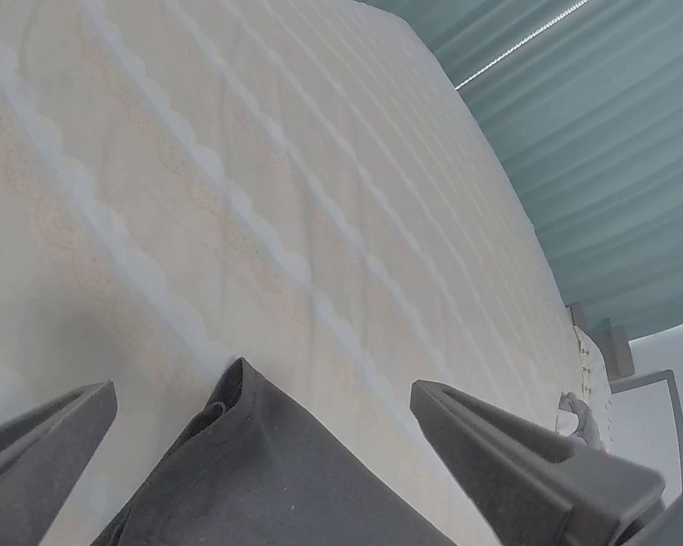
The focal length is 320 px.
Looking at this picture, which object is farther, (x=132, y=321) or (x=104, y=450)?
(x=132, y=321)

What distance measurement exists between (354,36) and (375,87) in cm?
14.7

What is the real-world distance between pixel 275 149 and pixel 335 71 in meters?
0.212

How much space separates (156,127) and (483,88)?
1.470m

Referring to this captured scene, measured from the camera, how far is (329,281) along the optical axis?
0.228 m

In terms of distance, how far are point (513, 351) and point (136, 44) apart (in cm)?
62.4

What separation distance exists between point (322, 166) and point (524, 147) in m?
1.401

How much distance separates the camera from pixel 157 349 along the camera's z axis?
5.02 inches

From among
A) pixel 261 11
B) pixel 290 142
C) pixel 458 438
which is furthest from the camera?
pixel 261 11

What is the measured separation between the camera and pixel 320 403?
0.625 ft

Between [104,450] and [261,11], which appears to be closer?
[104,450]

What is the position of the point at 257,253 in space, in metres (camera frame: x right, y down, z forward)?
(-0.050, -0.011, 0.187)

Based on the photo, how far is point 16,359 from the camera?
0.265 feet

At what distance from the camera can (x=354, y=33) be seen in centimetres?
48.8

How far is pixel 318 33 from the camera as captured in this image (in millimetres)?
376

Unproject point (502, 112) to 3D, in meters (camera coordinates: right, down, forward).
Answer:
(0.721, -0.657, 1.258)

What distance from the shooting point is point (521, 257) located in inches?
31.35

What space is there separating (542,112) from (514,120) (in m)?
0.124

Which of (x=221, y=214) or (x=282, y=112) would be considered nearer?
(x=221, y=214)

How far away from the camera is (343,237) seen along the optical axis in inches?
10.12

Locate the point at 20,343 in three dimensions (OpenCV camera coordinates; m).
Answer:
(-0.118, 0.032, 0.084)

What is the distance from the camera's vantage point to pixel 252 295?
17.6 centimetres

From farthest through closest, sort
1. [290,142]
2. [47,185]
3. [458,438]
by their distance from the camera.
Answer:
1. [290,142]
2. [47,185]
3. [458,438]
